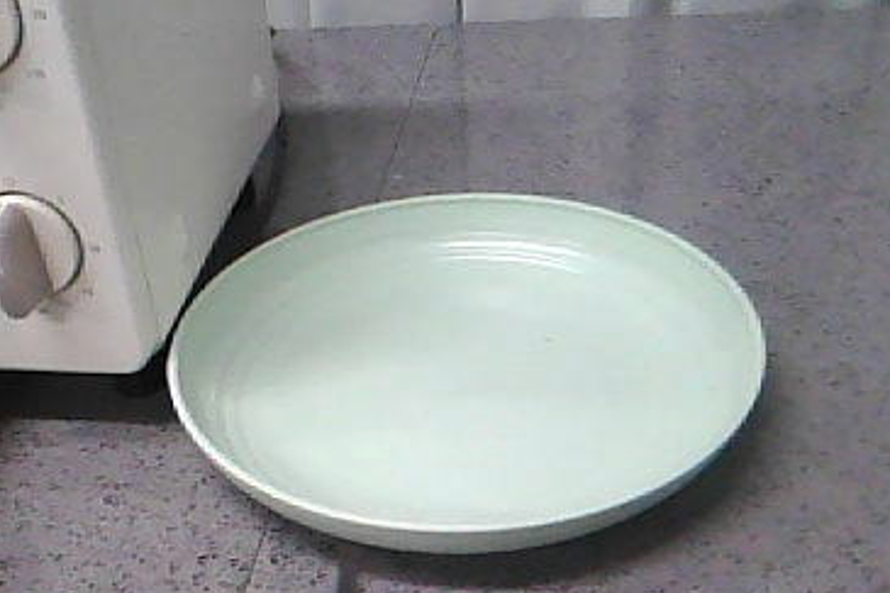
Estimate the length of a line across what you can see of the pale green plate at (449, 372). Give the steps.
Actual size ~ 18.8 cm
Opposite edges: (169, 374), (761, 374)
Apparent size = 761 - 169 = 592 px
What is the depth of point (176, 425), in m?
0.426
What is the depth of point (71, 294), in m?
0.390
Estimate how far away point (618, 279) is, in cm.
44.5
